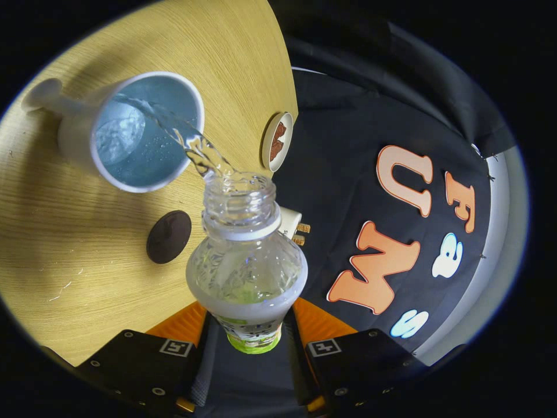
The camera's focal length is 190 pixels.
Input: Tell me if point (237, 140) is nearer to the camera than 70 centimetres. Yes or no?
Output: Yes
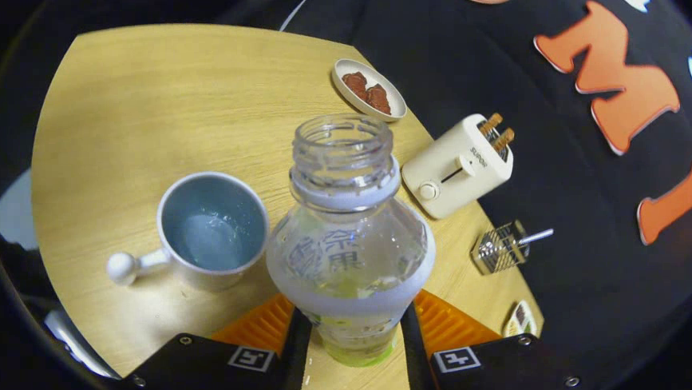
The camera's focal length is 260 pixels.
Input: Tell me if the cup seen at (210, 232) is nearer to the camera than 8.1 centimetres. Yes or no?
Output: No
